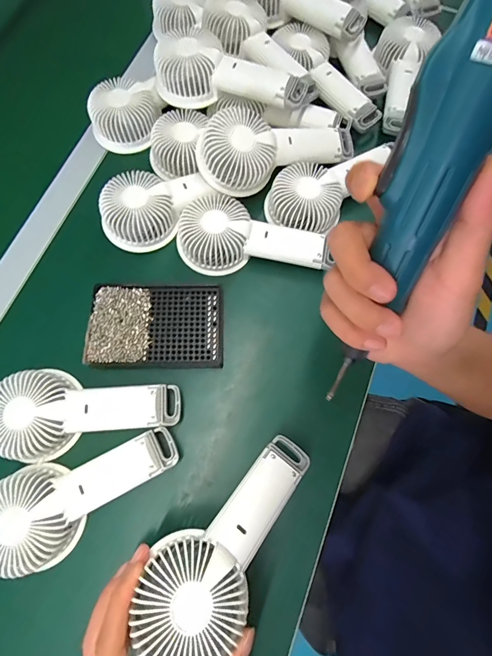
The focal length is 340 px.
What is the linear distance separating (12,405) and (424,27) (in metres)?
0.663

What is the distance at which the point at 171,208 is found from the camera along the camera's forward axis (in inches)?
15.19

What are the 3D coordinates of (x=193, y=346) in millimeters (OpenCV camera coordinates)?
(-55, 19, 361)

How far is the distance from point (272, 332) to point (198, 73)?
0.304 metres

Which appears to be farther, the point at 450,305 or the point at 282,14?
the point at 282,14

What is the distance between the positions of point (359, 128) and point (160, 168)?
0.255 metres

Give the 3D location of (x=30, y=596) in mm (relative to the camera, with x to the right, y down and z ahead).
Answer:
(-233, 291, 372)

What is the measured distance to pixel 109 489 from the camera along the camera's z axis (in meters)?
0.309

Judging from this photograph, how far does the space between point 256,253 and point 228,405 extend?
16.8 centimetres

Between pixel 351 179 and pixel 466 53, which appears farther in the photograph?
pixel 351 179

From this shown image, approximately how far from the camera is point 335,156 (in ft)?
1.339

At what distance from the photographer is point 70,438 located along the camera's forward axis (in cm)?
33.4

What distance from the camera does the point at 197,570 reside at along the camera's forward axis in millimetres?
244

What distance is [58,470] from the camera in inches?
13.14

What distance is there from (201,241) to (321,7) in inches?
13.46

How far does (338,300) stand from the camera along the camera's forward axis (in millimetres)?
206

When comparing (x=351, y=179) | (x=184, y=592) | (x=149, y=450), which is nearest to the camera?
(x=351, y=179)

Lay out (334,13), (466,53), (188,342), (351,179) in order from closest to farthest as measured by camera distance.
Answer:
(466,53) < (351,179) < (188,342) < (334,13)

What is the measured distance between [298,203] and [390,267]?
0.221 meters

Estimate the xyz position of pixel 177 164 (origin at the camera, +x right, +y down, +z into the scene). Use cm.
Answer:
(-8.0, -19.2, 40.2)

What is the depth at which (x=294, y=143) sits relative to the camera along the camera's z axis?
38.8 centimetres

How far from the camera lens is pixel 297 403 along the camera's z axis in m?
0.366

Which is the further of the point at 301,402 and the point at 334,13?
the point at 334,13
